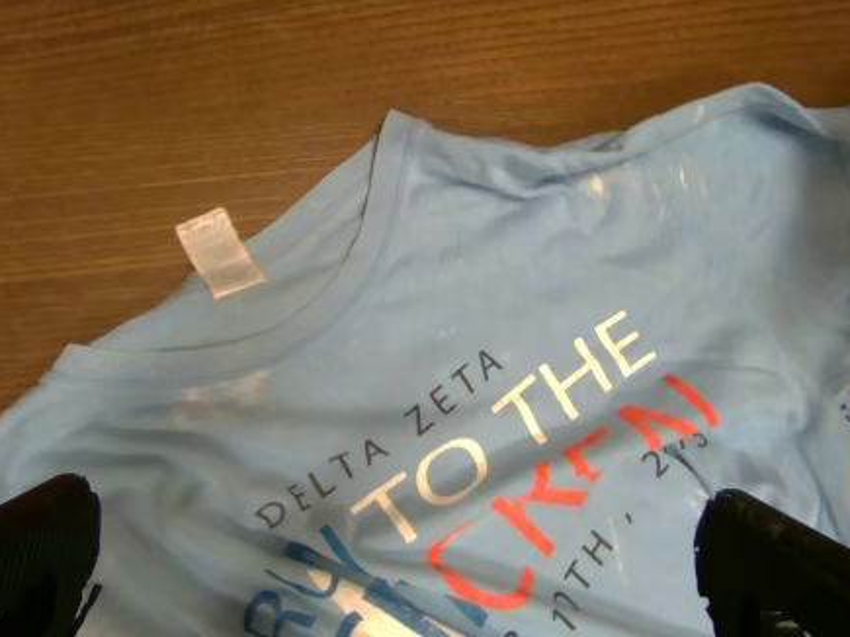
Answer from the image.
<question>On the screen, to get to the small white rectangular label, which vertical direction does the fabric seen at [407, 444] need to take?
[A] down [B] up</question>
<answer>B</answer>
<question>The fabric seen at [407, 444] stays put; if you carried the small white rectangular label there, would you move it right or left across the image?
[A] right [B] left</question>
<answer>A</answer>
